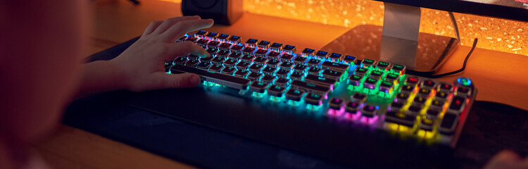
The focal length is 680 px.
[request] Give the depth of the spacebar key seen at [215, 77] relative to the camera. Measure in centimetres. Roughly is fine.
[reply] 86 centimetres, roughly.
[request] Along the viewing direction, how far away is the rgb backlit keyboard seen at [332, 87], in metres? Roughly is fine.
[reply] That's 0.82 metres.
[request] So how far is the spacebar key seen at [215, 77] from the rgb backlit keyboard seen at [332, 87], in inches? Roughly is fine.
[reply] About 6 inches apart.
